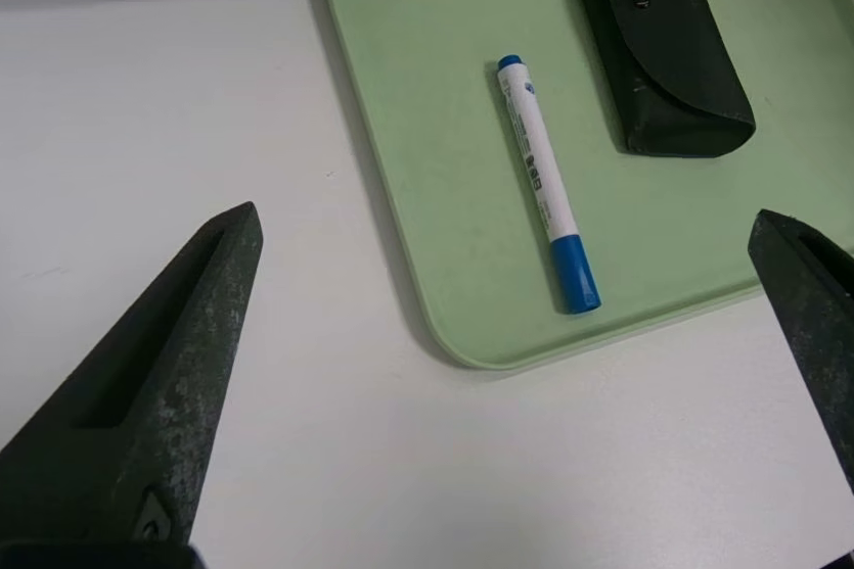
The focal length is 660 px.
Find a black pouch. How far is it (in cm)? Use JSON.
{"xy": [673, 81], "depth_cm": 36.4}
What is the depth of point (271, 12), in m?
0.344
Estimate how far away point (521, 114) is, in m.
0.349
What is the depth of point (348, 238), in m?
0.316
